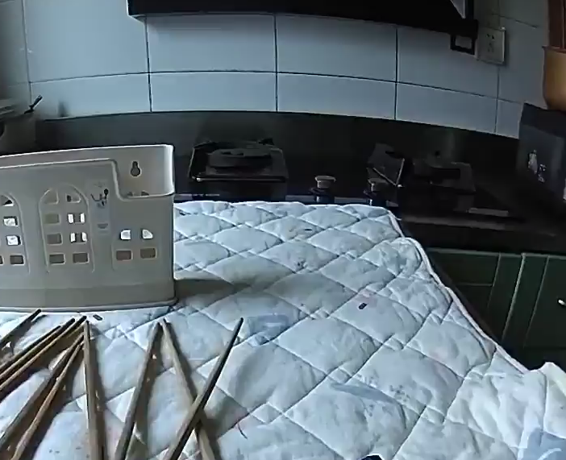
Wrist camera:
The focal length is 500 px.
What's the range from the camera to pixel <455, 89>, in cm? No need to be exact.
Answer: Roughly 132 centimeters
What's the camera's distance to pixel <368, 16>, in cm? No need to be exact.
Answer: Roughly 117 centimeters
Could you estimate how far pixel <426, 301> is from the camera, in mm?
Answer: Roughly 498 millimeters
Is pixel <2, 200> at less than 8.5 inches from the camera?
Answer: No
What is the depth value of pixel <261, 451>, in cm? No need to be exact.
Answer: Roughly 28 centimeters
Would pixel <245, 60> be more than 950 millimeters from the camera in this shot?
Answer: Yes
